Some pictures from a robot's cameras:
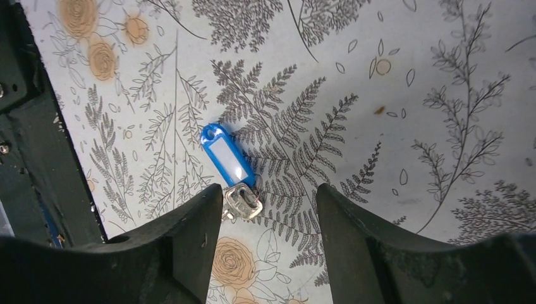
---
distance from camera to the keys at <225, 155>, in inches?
That's 6.8 inches.
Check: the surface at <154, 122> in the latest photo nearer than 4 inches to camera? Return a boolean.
false
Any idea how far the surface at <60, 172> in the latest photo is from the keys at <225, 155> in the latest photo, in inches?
6.7 inches
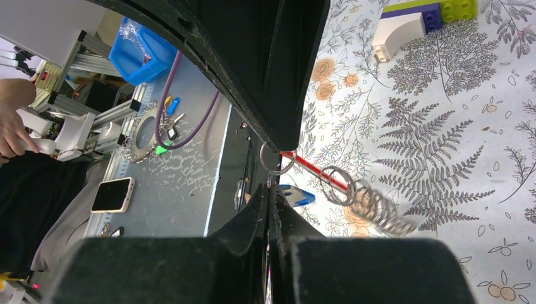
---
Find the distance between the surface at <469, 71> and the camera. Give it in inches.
The surface at <469, 71> sits about 11.2 inches away.
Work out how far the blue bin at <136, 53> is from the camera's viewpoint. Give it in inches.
Looks like 30.1 inches.
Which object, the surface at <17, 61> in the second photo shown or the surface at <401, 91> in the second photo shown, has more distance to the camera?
The surface at <17, 61> in the second photo shown, it's more distant.
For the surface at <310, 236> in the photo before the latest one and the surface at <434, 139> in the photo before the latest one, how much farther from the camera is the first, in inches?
1.3 inches farther.
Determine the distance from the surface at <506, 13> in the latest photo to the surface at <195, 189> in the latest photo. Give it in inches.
That's roughly 18.6 inches.
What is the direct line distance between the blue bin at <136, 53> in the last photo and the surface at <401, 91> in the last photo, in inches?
My estimate is 28.5 inches.
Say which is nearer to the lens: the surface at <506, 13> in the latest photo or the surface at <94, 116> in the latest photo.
The closer one is the surface at <506, 13> in the latest photo.
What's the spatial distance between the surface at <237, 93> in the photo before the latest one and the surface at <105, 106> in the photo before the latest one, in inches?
Around 4.4 inches.
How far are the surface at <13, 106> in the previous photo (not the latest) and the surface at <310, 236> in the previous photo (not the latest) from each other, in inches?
Around 10.7 inches.
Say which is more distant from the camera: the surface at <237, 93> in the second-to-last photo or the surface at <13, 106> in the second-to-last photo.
Looks like the surface at <13, 106> in the second-to-last photo.
